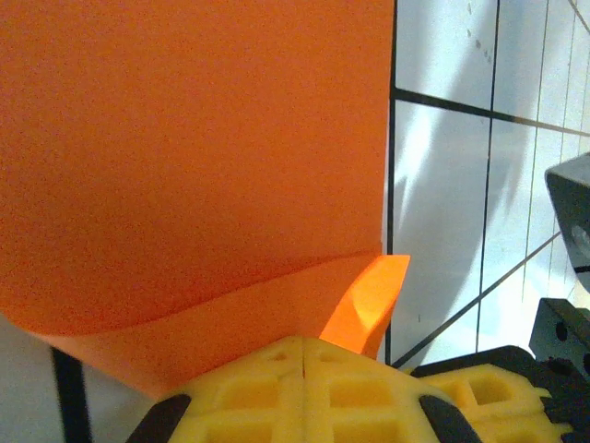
The range from the camera to the orange paper sheet at pixel (184, 138) is 0.066 metres.
Comparing how far the spot at pixel (264, 67) and the spot at pixel (434, 143) are from the camera, the nearer is the spot at pixel (264, 67).
The actual distance between the spot at pixel (512, 352) and the orange paper sheet at pixel (184, 138) is close to 0.121 metres.
The distance between the lens and the spot at pixel (542, 374) is 0.109 metres.
Taking depth into account, the spot at pixel (505, 41) and the spot at pixel (236, 17) are 0.181 metres apart.
Looking at the spot at pixel (512, 352) and the spot at pixel (280, 53), the camera sits closer to the spot at pixel (280, 53).
The estimated depth of the spot at pixel (236, 17) from the camera is 0.072 metres.
